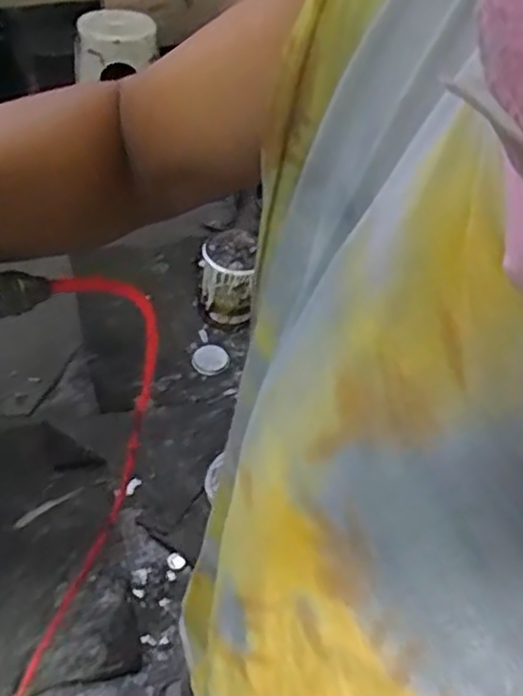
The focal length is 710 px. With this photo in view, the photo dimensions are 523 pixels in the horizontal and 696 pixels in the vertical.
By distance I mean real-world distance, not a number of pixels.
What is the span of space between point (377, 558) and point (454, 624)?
28 millimetres

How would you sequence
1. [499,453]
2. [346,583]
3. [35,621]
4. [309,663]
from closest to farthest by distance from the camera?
[499,453], [346,583], [309,663], [35,621]

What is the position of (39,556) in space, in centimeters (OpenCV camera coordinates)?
(-46.3, 43.6, 144.1)

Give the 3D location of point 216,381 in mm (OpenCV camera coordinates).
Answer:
(-117, 87, 1835)

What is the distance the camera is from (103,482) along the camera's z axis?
161.8 cm

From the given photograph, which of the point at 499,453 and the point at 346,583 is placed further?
the point at 346,583

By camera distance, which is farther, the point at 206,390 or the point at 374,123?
the point at 206,390

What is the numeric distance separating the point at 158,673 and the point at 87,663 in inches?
5.54

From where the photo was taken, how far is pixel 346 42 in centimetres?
26.3

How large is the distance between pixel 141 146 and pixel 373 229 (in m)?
0.19

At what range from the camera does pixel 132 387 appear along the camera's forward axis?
181.1 centimetres

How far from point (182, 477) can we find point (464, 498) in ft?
4.76

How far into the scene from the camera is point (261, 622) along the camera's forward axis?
0.929 ft

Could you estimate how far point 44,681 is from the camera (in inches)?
50.82

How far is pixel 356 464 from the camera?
21.6cm

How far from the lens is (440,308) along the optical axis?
0.619 feet

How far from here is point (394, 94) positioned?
0.757 ft

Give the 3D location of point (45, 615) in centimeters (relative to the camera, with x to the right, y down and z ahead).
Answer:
(-42.9, 53.2, 136.9)

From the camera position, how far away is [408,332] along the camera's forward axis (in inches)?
7.78

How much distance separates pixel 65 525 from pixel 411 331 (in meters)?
1.43

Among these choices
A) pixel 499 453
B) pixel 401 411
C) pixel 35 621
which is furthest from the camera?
pixel 35 621

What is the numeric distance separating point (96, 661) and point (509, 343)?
1.36 metres

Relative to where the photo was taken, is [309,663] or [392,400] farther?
[309,663]
